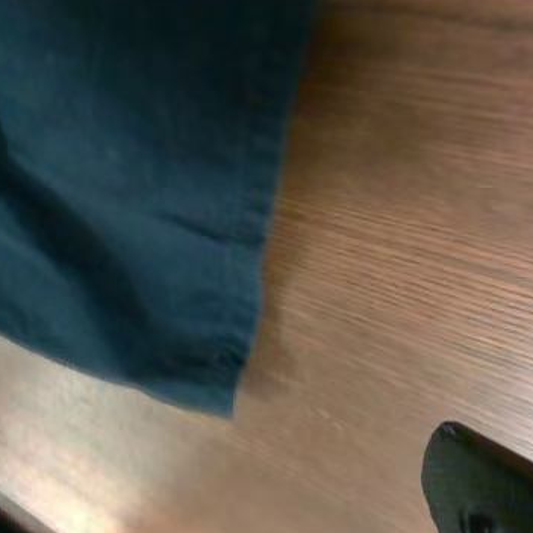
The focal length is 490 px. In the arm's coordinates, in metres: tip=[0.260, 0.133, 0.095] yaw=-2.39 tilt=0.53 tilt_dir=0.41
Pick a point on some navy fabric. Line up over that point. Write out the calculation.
Navy fabric: pixel (28, 137)
Spot straight below the gripper: (331, 301)
Offset right in the picture ≈ -0.124 m
Offset up in the picture ≈ 0.058 m
Picture right, in the arm's axes = (cos(yaw), sin(yaw)) = (cos(-2.39), sin(-2.39)) = (-0.731, -0.683)
Picture up, in the arm's axes = (-sin(yaw), cos(yaw)) = (0.683, -0.731)
Move = offset right × picture right + offset up × picture up = -0.124 × (-0.731, -0.683) + 0.058 × (0.683, -0.731) = (0.130, 0.042) m
Goal = tip + move = (0.260, 0.133) + (0.130, 0.042) = (0.390, 0.175) m
Length of the move = √(0.130² + 0.042²) = 0.137 m
Lined up to begin with (within 0.02 m)? 0.137 ≥ 0.02, so no
